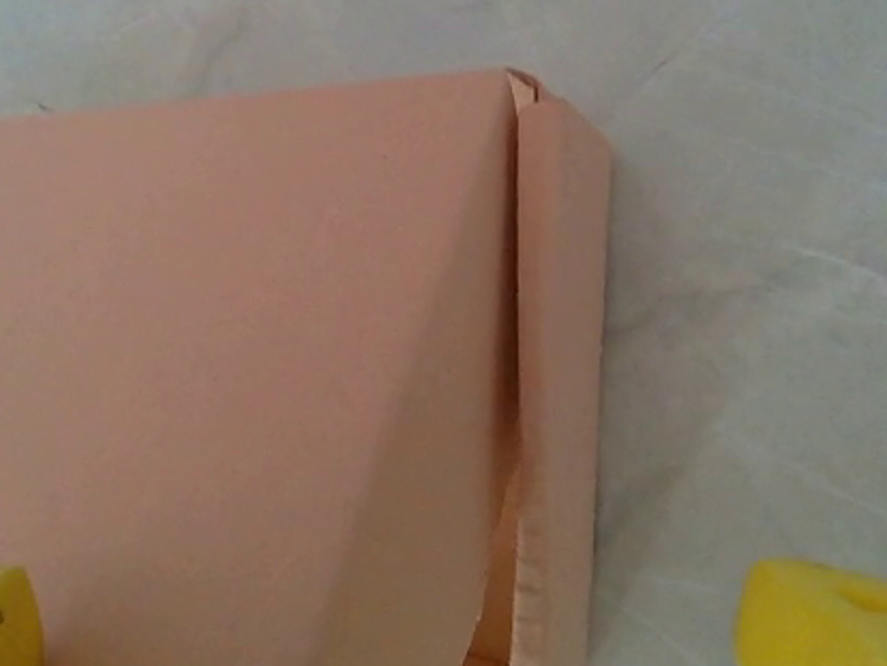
Tell the distance of the fingers tips to the paper box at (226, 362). -> 3.9 cm.
